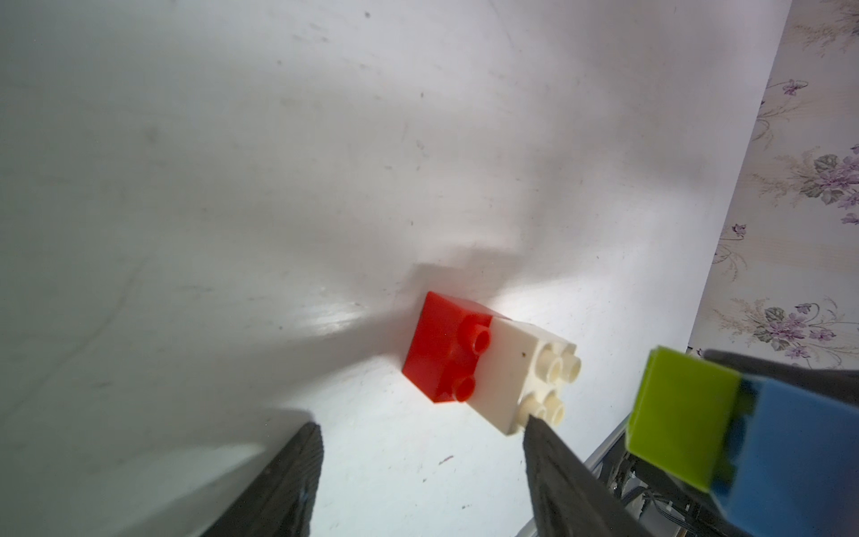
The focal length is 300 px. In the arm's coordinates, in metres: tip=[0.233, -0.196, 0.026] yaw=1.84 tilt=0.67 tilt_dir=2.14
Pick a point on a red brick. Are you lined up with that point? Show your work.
Red brick: pixel (441, 347)
Spot straight below the gripper: (391, 397)
Gap right in the picture ~ 0.012 m
Gap up in the picture ~ 0.022 m
Picture right, in the arm's axes = (cos(yaw), sin(yaw)) = (cos(1.84), sin(1.84)) = (-0.266, 0.964)
Picture up, in the arm's axes = (-sin(yaw), cos(yaw)) = (-0.964, -0.266)
Move = gap right * picture right + gap up * picture up = 0.012 * (-0.266, 0.964) + 0.022 * (-0.964, -0.266) = (-0.024, 0.006) m
Target = tip + move = (0.233, -0.196) + (-0.024, 0.006) = (0.209, -0.190) m
Length of the move = sqrt((-0.024)**2 + 0.006**2) = 0.025 m
Lined up (within 0.02 m)? 0.025 >= 0.02, so no
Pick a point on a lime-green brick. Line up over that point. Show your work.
Lime-green brick: pixel (674, 419)
Spot straight below the gripper: (391, 397)
Gap right in the picture ~ 0.052 m
Gap up in the picture ~ 0.012 m (measured in the arm's xy plane; from this camera angle, the point appears below the landing spot)
Picture right, in the arm's axes = (cos(yaw), sin(yaw)) = (cos(1.84), sin(1.84)) = (-0.266, 0.964)
Picture up, in the arm's axes = (-sin(yaw), cos(yaw)) = (-0.964, -0.266)
Move = gap right * picture right + gap up * picture up = 0.052 * (-0.266, 0.964) + 0.012 * (-0.964, -0.266) = (-0.025, 0.047) m
Target = tip + move = (0.233, -0.196) + (-0.025, 0.047) = (0.208, -0.149) m
Length of the move = sqrt((-0.025)**2 + 0.047**2) = 0.053 m
Lined up to begin with (within 0.02 m)? 0.053 >= 0.02, so no
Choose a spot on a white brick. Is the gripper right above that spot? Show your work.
White brick: pixel (524, 372)
Spot straight below the gripper: (391, 397)
Gap right in the picture ~ 0.028 m
Gap up in the picture ~ 0.017 m
Picture right, in the arm's axes = (cos(yaw), sin(yaw)) = (cos(1.84), sin(1.84)) = (-0.266, 0.964)
Picture up, in the arm's axes = (-sin(yaw), cos(yaw)) = (-0.964, -0.266)
Move = gap right * picture right + gap up * picture up = 0.028 * (-0.266, 0.964) + 0.017 * (-0.964, -0.266) = (-0.024, 0.022) m
Target = tip + move = (0.233, -0.196) + (-0.024, 0.022) = (0.209, -0.174) m
Length of the move = sqrt((-0.024)**2 + 0.022**2) = 0.033 m
Lined up (within 0.02 m)? 0.033 >= 0.02, so no
